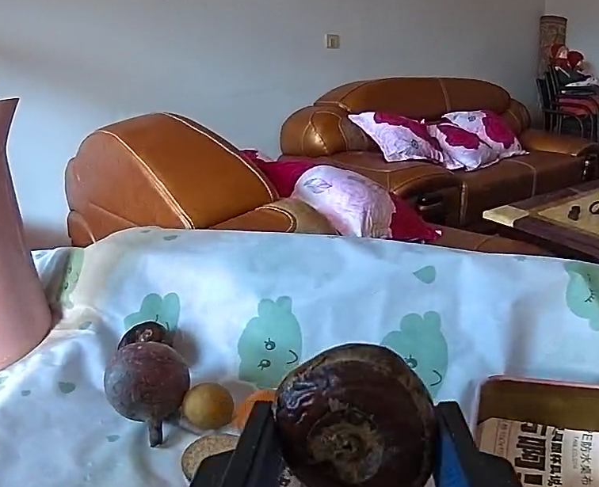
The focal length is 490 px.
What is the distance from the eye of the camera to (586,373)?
237 millimetres

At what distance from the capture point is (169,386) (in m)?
0.257

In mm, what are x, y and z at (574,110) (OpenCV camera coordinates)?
(2196, -1144, 3423)

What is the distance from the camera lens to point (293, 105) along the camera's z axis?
2760mm

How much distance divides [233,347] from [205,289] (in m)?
0.049

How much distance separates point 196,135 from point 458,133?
1814 mm

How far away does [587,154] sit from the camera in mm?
3048

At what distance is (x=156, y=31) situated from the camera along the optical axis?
2.205m

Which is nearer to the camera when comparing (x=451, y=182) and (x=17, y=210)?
(x=17, y=210)

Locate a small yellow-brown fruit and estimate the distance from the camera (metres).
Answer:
[208,404], 0.256 metres

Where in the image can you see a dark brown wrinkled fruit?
(355, 442)

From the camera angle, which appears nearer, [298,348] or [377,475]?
[377,475]

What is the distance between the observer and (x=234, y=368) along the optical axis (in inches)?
12.32

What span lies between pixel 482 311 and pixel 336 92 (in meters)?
2.700

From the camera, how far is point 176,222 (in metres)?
1.155

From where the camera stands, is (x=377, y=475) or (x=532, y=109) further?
(x=532, y=109)

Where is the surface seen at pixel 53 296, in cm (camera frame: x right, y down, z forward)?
(-23.4, 4.5, 41.7)

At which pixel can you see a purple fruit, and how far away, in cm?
[146, 382], 25.0 cm

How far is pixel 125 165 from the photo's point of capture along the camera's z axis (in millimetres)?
1308

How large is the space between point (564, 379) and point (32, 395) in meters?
0.339
